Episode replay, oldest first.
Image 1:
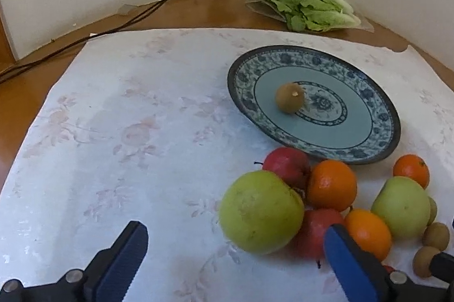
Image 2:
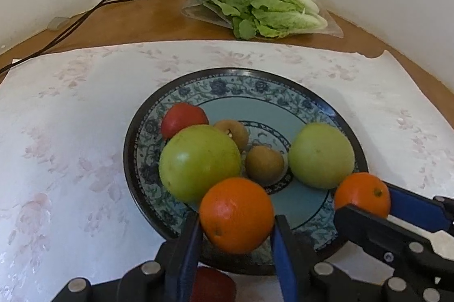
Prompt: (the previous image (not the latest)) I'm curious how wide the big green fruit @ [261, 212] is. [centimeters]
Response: 4.3 centimetres

